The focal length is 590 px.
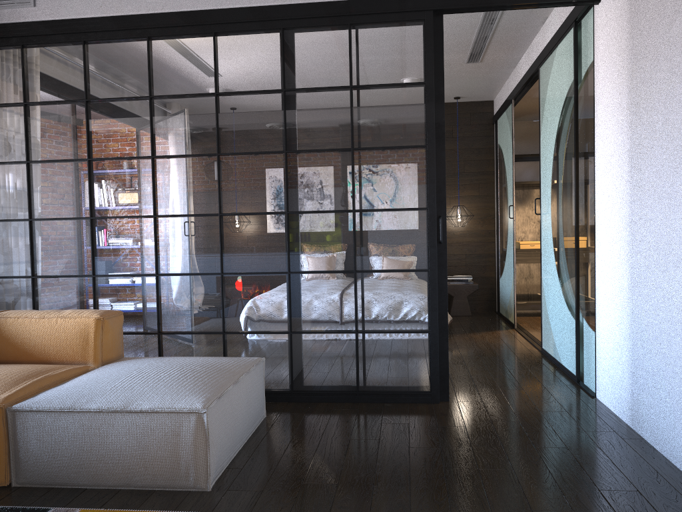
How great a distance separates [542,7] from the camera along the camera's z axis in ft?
11.5

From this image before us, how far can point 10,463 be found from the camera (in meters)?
2.54

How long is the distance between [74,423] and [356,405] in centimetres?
169

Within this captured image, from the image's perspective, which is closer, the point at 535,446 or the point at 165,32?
the point at 535,446

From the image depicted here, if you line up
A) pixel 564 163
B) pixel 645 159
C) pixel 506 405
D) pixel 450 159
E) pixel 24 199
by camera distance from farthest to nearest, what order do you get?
pixel 450 159 > pixel 564 163 > pixel 24 199 > pixel 506 405 > pixel 645 159

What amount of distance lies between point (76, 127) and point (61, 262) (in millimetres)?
876

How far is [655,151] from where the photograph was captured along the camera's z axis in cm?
274

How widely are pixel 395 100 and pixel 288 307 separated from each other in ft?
4.68

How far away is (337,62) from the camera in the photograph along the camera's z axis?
3601 millimetres

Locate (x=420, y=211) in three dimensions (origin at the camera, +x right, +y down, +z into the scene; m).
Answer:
(0.48, -0.30, 3.59)

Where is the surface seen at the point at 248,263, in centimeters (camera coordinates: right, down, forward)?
(-58, 2, 372)

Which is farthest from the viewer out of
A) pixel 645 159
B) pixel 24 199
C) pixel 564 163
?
pixel 564 163

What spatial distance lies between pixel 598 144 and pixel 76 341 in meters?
3.22

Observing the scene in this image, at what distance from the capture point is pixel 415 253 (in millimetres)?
3600

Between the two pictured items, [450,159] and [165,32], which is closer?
[165,32]

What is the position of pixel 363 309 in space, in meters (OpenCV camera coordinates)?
(0.14, 0.30, 3.65)

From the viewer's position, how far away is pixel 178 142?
3732mm

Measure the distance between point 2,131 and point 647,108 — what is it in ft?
12.5

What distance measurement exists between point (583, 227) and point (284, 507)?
2.73m

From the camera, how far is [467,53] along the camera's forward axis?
5.57 m

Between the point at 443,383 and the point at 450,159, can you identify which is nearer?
the point at 443,383

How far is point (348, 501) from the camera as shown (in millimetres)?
2316

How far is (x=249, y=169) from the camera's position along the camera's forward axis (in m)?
3.69
